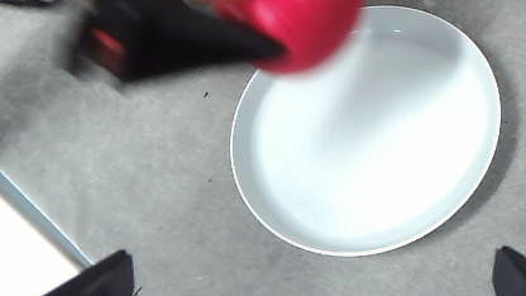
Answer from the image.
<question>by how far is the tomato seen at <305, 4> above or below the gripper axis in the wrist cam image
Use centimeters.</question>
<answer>3.1 centimetres up.</answer>
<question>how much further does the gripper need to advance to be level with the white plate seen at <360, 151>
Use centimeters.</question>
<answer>Approximately 25.0 centimetres.</answer>
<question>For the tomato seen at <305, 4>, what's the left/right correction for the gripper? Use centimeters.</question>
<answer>0.4 centimetres to the left.</answer>
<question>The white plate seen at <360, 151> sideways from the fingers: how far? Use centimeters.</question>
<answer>3.2 centimetres to the right.</answer>
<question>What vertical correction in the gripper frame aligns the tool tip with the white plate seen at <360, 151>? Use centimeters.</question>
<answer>8.1 centimetres down.</answer>
